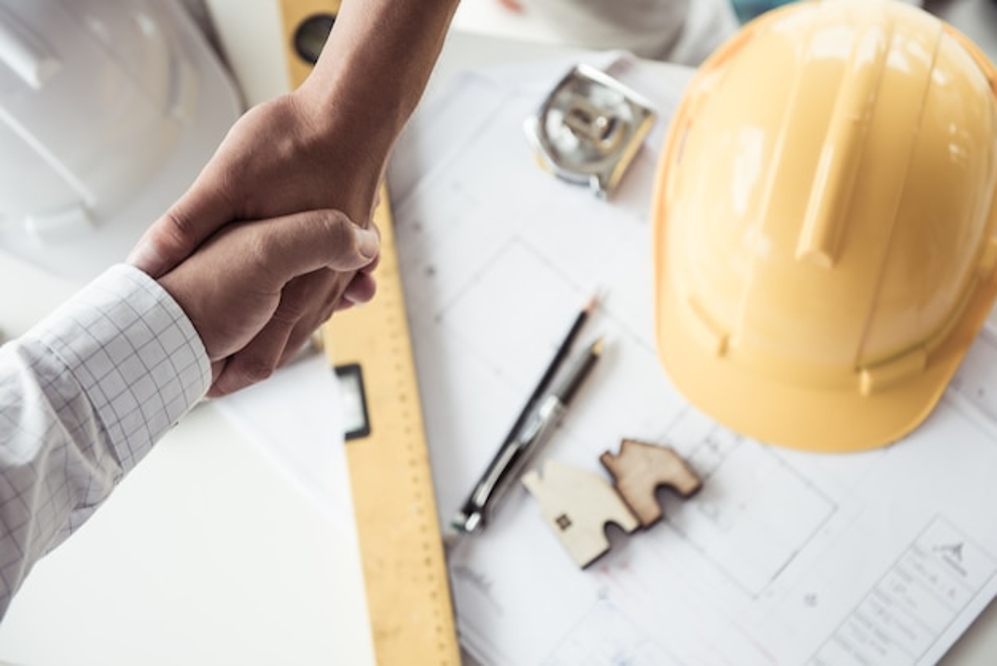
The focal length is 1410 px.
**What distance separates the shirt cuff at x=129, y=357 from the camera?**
~692 mm

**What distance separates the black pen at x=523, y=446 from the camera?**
~844 mm

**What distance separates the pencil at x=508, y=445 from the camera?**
~851 mm

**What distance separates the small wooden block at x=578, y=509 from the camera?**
~827 mm

